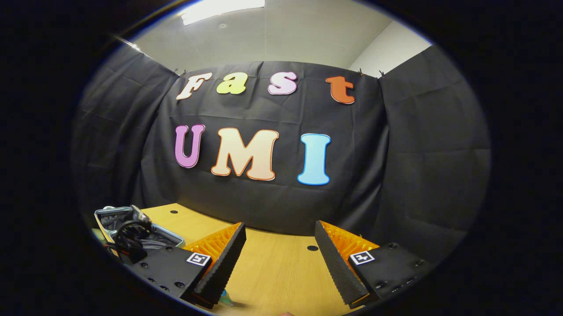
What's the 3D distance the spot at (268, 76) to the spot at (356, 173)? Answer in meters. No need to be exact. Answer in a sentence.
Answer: It comes to 0.93 metres.
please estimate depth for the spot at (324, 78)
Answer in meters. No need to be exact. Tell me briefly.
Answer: Roughly 0.80 metres.
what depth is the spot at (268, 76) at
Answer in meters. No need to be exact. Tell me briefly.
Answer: 0.83 metres, roughly.
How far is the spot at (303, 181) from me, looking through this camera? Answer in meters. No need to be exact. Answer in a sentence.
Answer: It's 0.74 metres away.
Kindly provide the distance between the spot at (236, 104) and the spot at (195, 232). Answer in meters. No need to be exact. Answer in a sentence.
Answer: I'd say 0.89 metres.
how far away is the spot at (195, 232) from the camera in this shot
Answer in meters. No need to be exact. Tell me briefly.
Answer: 0.54 metres from the camera.
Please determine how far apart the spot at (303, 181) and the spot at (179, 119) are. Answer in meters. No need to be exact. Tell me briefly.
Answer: Around 1.00 metres, point to point.
